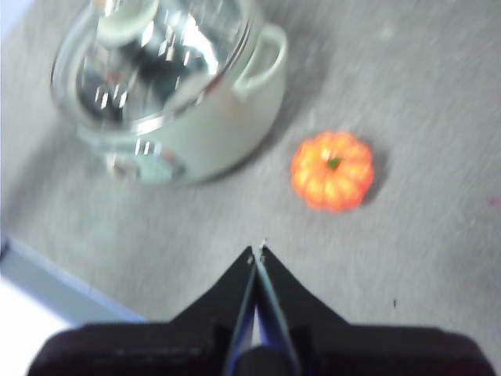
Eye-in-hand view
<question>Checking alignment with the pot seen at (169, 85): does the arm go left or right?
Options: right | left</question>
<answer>left</answer>
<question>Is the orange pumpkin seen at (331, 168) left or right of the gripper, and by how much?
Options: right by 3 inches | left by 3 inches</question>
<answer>right by 3 inches</answer>
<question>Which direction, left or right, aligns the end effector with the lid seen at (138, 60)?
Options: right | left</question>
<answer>left</answer>
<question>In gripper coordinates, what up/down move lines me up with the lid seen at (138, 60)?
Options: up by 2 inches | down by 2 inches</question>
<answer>up by 2 inches</answer>
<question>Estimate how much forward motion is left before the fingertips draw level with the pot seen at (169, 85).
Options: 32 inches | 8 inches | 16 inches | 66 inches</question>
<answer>16 inches</answer>
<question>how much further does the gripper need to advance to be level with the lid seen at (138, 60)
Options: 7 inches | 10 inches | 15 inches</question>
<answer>15 inches</answer>
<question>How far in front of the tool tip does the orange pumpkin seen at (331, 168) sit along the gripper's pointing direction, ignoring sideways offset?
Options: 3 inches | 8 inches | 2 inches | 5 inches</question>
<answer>8 inches</answer>
